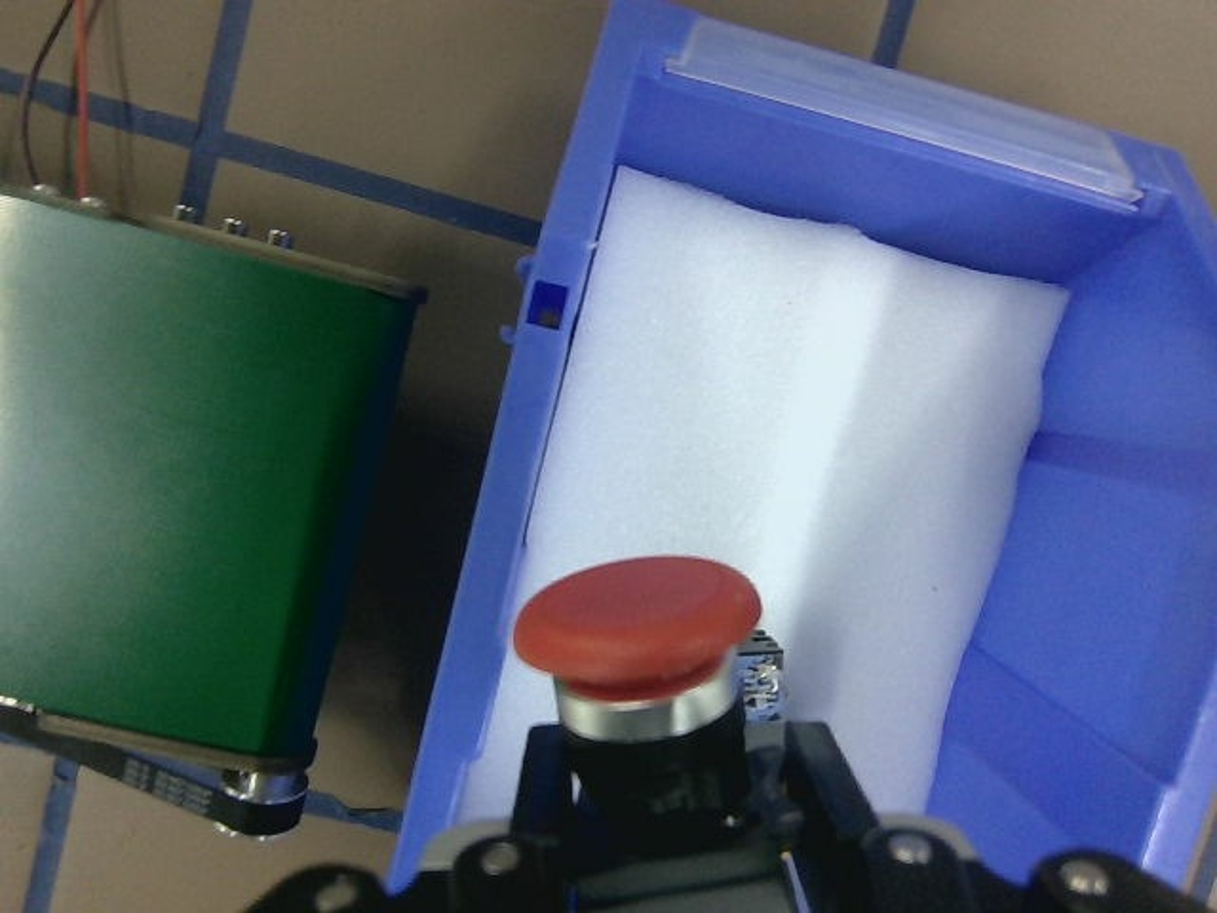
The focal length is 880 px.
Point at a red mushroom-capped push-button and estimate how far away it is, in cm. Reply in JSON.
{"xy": [639, 628], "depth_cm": 14.3}
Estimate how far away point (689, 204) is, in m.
0.307
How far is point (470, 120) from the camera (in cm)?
33.0
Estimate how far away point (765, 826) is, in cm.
13.8
